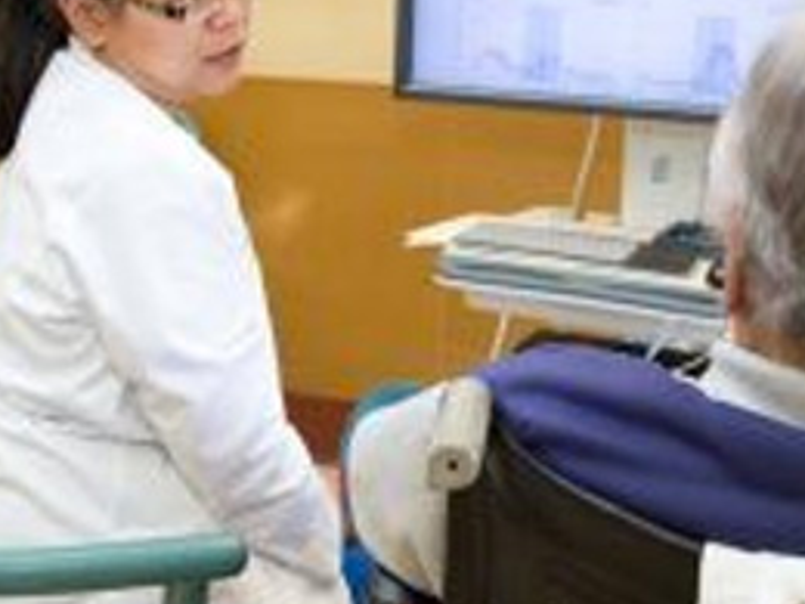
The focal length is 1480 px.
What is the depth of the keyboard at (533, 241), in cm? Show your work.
Edges: (456, 233), (634, 251)
True span ≈ 19.3 cm
Span in pixels = √((634 − 456)² + (251 − 233)²) = 179 px
Distance = focal length × true span ÷ span in pixels = 1480 × 19.3 ÷ 179 = 159.6 cm
